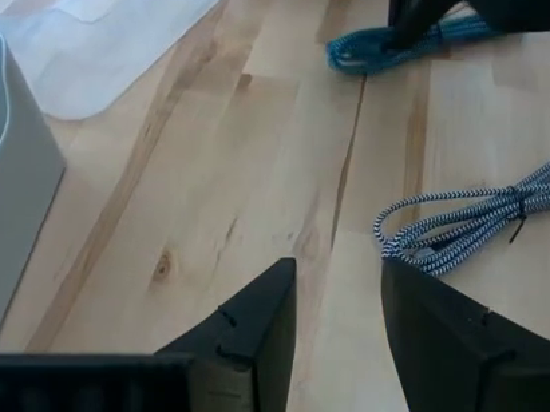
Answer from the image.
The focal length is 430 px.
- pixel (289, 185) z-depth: 10 inches
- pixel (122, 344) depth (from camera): 8 inches
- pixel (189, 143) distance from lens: 11 inches
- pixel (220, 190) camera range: 10 inches
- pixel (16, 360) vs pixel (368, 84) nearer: pixel (16, 360)
